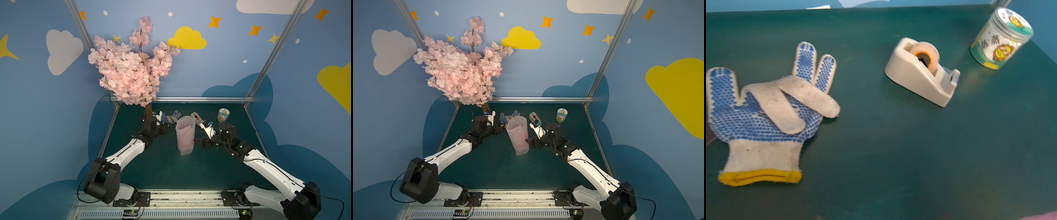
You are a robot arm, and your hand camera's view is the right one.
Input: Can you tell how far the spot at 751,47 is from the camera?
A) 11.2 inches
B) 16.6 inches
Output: A)
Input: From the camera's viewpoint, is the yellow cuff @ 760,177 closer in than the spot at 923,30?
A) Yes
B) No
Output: A)
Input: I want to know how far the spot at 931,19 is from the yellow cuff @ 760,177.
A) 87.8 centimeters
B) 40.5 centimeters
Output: B)
